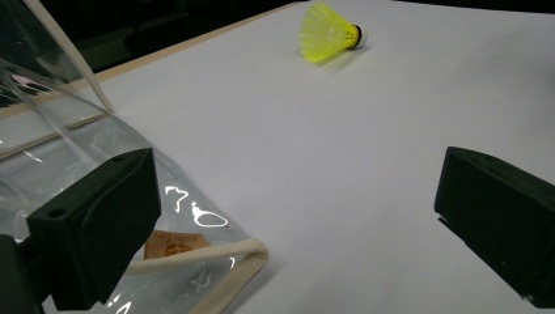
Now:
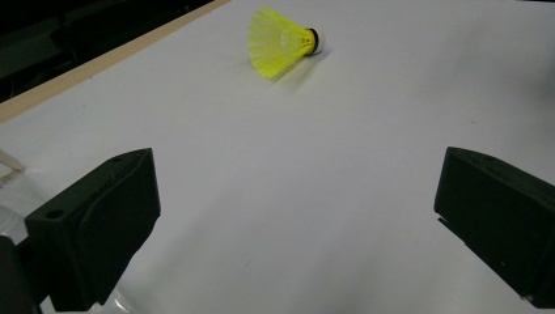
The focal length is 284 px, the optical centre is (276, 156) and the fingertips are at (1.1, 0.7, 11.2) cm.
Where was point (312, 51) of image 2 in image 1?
[354, 45]
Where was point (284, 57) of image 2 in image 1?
[329, 47]
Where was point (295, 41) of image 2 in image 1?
[341, 34]
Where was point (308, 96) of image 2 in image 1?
[347, 77]
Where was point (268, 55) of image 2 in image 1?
[316, 46]
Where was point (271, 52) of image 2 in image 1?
[319, 43]
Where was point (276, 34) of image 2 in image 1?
[325, 28]
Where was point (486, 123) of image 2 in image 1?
[510, 108]
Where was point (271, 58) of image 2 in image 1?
[318, 48]
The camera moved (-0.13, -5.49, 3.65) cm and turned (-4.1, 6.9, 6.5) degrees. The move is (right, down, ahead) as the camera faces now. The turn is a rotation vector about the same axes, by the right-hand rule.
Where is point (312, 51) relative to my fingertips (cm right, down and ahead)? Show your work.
In image 1: (354, 45)
Lens distortion: small
With the camera's turn undone = (354, 45) rotated by (4.1, -6.9, -6.5) degrees = (306, 17)
Shift in y = 17 - 51 = -34 px
Pixels from centre = 17 - 156 = -139 px
Depth = (focal length * move down - pixels from centre * move ahead) / shift = (284 * (-5.49) - (-139) * 3.65) / (-34) = (-1559.16 - (-507.35)) / (-34) = -1051.81 / (-34) = 30.9 cm
Right of the camera = (x - centre x) * depth / focal length = (312 - 276) * 30.9 / 284 = 3.9 cm
Down from the camera = (y - centre y) * depth / focal length = (51 - 156) * 30.9 / 284 = -11.4 cm
Offset = (right, down, depth) - fingertips = (3.9, -11.4, 30.9) - (1.1, 0.7, 11.2) = (2.8, -12.1, 19.7) cm
Would the fingertips close on that exact spot? no
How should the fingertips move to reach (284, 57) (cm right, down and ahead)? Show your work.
In image 1: (329, 47)
Lens distortion: small
With the camera's turn undone = (329, 47) rotated by (4.1, -6.9, -6.5) degrees = (281, 21)
Shift in y = 21 - 57 = -36 px
Pixels from centre = 21 - 156 = -135 px
Depth = (focal length * move down - pixels from centre * move ahead) / shift = (284 * (-5.49) - (-135) * 3.65) / (-36) = (-1559.16 - (-492.75)) / (-36) = -1066.41 / (-36) = 29.6 cm
Right of the camera = (x - centre x) * depth / focal length = (284 - 276) * 29.6 / 284 = 0.8 cm
Down from the camera = (y - centre y) * depth / focal length = (57 - 156) * 29.6 / 284 = -10.3 cm
Offset = (right, down, depth) - fingertips = (0.8, -10.3, 29.6) - (1.1, 0.7, 11.2) = (-0.3, -11.0, 18.4) cm
Would the fingertips close on that exact spot? no
